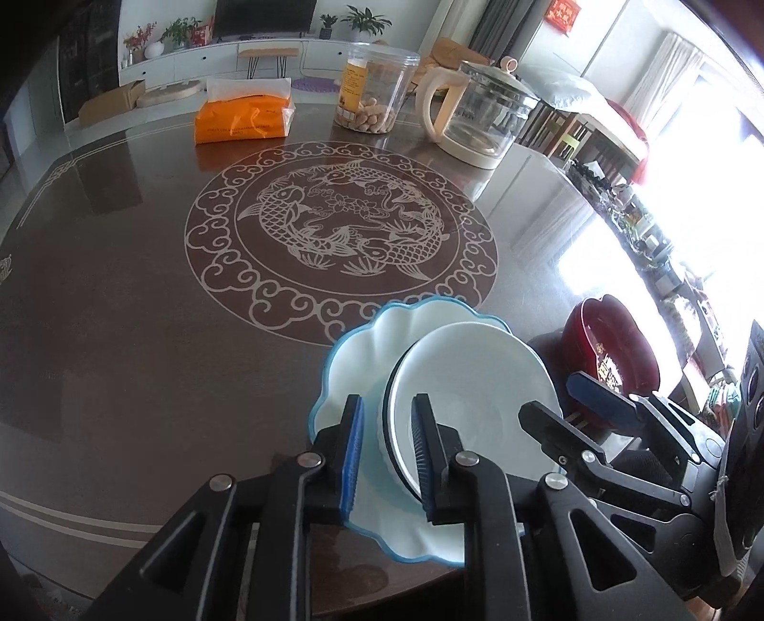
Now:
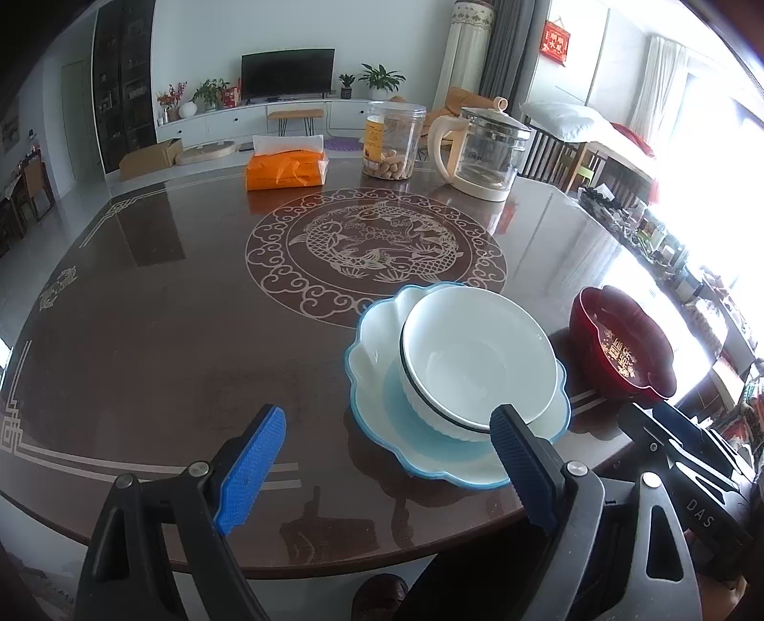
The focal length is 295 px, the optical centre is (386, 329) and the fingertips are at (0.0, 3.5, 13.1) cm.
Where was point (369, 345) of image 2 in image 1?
[339, 388]
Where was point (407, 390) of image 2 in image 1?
[386, 461]
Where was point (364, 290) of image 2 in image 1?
[329, 288]
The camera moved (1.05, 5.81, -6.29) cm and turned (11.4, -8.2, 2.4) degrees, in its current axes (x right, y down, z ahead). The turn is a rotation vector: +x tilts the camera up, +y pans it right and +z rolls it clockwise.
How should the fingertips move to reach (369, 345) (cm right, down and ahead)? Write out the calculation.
Same point in image 1: (339, 388)
Lens distortion: small
With the camera's turn undone = (339, 388) rotated by (-11.4, 8.2, -2.4) degrees = (384, 453)
Shift in y = 453 - 345 = 108 px
Pixels from centre = 453 - 329 = 124 px
Depth = (focal length * move down - pixels from centre * move ahead) / shift = (295 * 5.81 - 124 * (-6.29)) / 108 = (1713.95 - (-779.96)) / 108 = 2493.91 / 108 = 23.1 cm
Right of the camera = (x - centre x) * depth / focal length = (369 - 386) * 23.1 / 295 = -1.3 cm
Down from the camera = (y - centre y) * depth / focal length = (345 - 329) * 23.1 / 295 = 1.3 cm
Offset = (right, down, depth) - fingertips = (-1.3, 1.3, 23.1) - (0.0, 3.5, 13.1) = (-1.3, -2.2, 10.0) cm
Between the fingers? no
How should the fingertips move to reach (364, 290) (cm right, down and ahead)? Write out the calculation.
Same point in image 1: (329, 288)
Lens distortion: small
With the camera's turn undone = (329, 288) rotated by (-11.4, 8.2, -2.4) degrees = (372, 349)
Shift in y = 349 - 290 = 59 px
Pixels from centre = 349 - 329 = 20 px
Depth = (focal length * move down - pixels from centre * move ahead) / shift = (295 * 5.81 - 20 * (-6.29)) / 59 = (1713.95 - (-125.8)) / 59 = 1839.75 / 59 = 31.2 cm
Right of the camera = (x - centre x) * depth / focal length = (364 - 386) * 31.2 / 295 = -2.3 cm
Down from the camera = (y - centre y) * depth / focal length = (290 - 329) * 31.2 / 295 = -4.1 cm
Offset = (right, down, depth) - fingertips = (-2.3, -4.1, 31.2) - (0.0, 3.5, 13.1) = (-2.3, -7.6, 18.1) cm
Between the fingers? no
